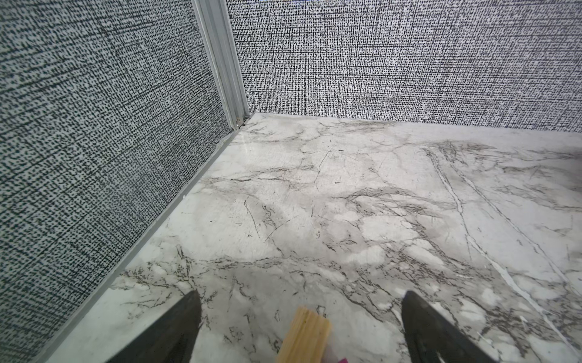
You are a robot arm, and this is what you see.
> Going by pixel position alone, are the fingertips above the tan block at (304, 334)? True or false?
true
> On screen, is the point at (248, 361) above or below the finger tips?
below
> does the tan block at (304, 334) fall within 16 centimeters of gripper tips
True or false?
true
